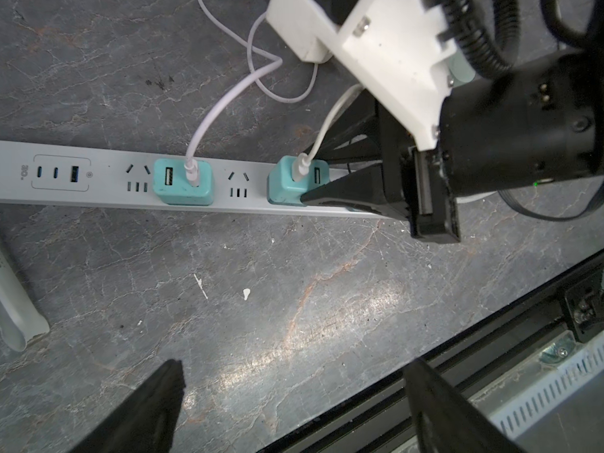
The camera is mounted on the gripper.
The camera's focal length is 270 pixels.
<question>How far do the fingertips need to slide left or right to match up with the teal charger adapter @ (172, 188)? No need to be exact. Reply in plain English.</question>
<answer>Best guess: 3 in left.</answer>
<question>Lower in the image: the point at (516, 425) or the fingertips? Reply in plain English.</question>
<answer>The point at (516, 425) is lower in the image.</answer>
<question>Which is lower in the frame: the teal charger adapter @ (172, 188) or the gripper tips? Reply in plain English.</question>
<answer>The gripper tips are lower in the frame.</answer>
